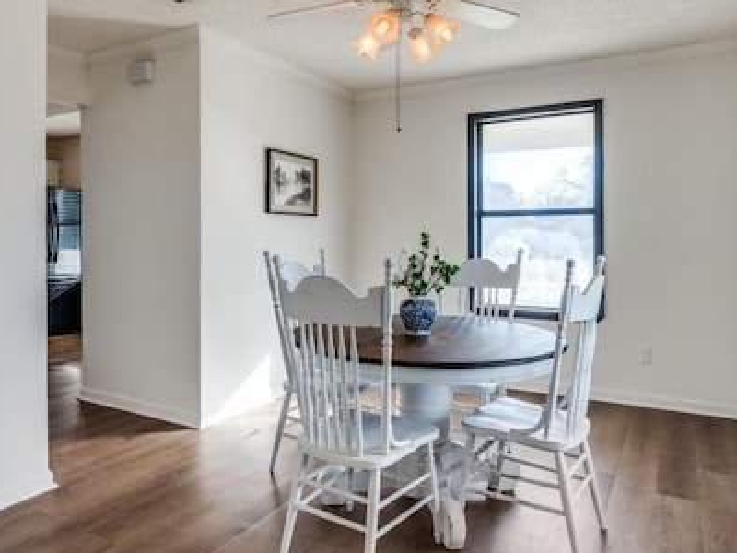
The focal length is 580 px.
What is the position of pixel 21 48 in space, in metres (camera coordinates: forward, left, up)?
(2.51, 1.54, 1.01)

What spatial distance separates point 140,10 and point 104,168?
46.1 inches

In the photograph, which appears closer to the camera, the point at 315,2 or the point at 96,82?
the point at 315,2

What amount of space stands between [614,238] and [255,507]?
115 inches

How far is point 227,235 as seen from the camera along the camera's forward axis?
3724mm

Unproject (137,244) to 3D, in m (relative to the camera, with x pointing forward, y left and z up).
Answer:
(3.77, 1.51, 0.22)

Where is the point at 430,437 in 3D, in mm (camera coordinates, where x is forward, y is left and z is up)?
(2194, -228, -590)

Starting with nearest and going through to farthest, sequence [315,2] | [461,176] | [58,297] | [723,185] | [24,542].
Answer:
[24,542] → [315,2] → [723,185] → [461,176] → [58,297]

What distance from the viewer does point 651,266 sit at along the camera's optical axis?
3934 millimetres

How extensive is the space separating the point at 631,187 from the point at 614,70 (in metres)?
0.83

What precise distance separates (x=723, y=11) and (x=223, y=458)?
3685mm

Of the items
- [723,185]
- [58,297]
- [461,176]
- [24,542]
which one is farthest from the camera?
[58,297]

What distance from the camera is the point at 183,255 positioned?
358 cm

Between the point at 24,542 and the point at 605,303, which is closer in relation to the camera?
the point at 24,542

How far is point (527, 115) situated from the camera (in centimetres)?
428

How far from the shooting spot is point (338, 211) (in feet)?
15.9

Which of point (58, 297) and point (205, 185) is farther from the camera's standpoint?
point (58, 297)

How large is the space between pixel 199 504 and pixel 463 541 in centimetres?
115

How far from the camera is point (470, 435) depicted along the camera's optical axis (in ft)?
7.78

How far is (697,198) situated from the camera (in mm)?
3763

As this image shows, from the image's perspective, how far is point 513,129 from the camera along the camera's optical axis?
4.40m

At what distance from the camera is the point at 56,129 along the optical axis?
681 centimetres

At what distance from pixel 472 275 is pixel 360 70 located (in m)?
1.91
